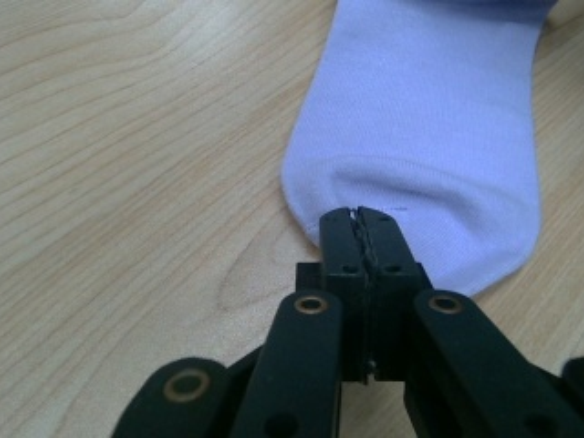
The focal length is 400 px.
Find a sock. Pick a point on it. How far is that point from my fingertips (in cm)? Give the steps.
Where the fingertips would meet: at (346, 245), depth ≈ 11.4 cm
Sock: at (413, 146), depth ≈ 13.3 cm
Ahead = object depth - fingertip depth = 13.3 - 11.4 = 1.9 cm
Right of the fingertips ≈ 2.4 cm
Down from the fingertips ≈ -3.2 cm
Distance = sqrt(ahead^2 + right^2 + down^2) = sqrt(1.9^2 + 2.4^2 + (-3.2)^2) = 4.4 cm
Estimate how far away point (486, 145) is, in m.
0.14
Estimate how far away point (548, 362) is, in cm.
10.6
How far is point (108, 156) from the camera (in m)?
0.13
